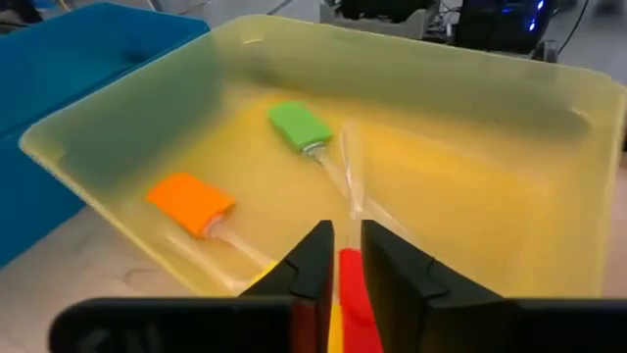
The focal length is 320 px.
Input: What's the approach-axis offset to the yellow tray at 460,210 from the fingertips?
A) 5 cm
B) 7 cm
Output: B) 7 cm
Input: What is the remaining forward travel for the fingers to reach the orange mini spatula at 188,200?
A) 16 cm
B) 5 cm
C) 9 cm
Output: C) 9 cm
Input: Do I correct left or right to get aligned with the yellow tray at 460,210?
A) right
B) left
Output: A) right
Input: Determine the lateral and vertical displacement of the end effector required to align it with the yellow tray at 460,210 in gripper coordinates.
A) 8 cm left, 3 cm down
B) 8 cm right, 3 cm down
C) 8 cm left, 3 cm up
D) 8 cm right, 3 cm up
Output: B) 8 cm right, 3 cm down
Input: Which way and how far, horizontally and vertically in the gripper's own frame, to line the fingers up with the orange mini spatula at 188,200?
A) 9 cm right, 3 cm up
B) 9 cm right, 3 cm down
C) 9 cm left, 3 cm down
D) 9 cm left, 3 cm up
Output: C) 9 cm left, 3 cm down
